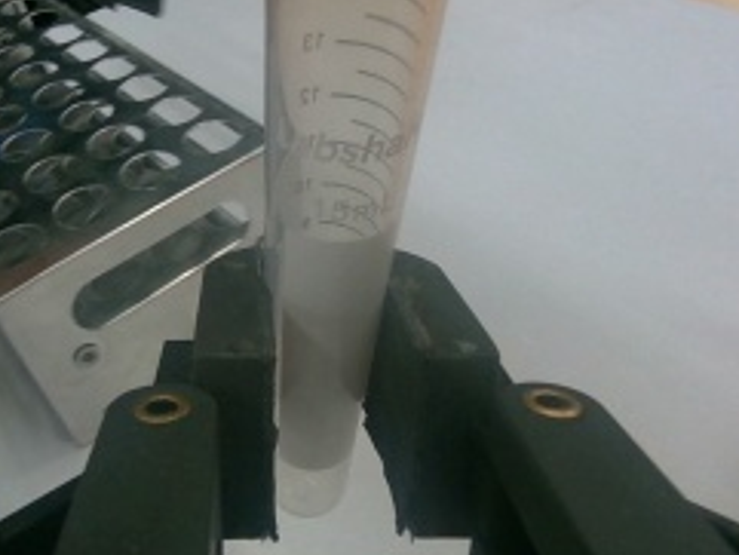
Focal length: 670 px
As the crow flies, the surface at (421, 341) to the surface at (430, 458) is 1.5 centimeters.
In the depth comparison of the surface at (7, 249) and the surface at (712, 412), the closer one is the surface at (7, 249).
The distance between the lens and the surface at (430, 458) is 8.3 centimeters.
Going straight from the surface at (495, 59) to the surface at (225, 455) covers 33.9 centimeters.
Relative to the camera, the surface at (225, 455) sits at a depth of 7.8 centimeters.
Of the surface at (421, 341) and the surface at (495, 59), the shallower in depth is the surface at (421, 341).
